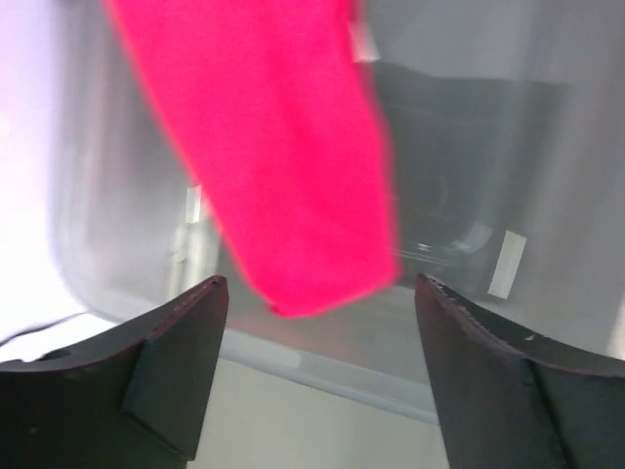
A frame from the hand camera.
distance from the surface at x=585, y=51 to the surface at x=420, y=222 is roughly 0.134 m
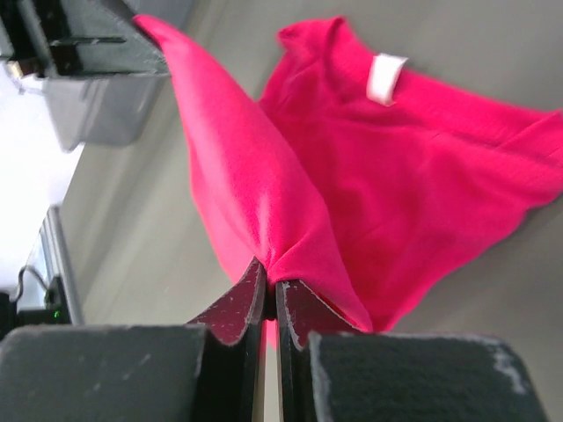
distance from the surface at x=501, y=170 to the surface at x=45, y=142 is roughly 0.842 m
